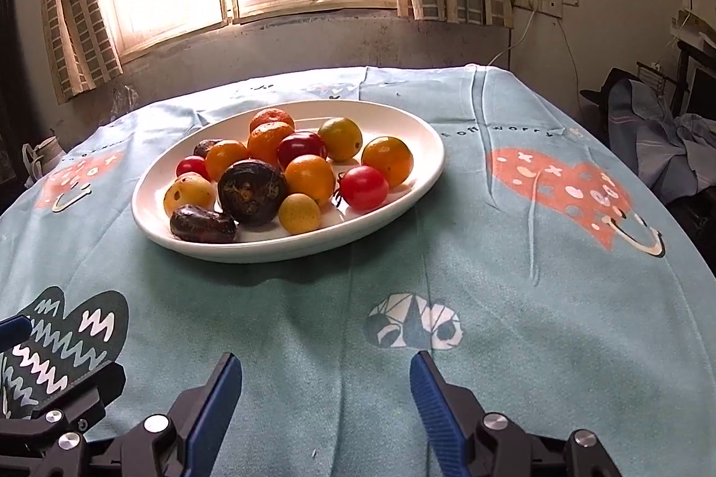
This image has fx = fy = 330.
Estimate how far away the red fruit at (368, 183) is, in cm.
22.0
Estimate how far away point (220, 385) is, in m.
0.098
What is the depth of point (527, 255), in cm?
16.7
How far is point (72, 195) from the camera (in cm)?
31.5
